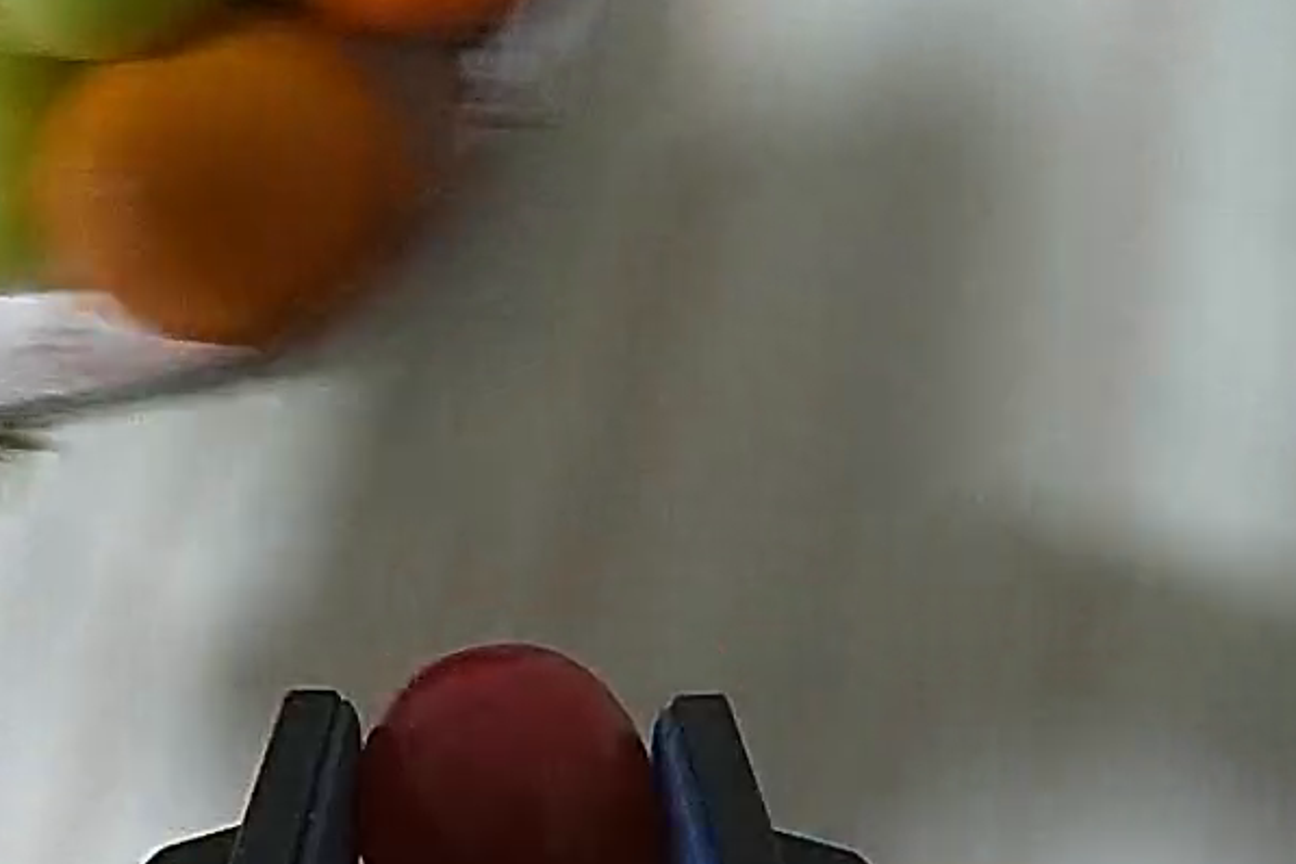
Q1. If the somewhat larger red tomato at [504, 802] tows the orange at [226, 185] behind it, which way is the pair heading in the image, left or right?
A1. right

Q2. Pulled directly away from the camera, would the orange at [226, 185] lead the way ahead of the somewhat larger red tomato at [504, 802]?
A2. yes

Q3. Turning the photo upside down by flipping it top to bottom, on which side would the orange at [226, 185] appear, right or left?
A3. left

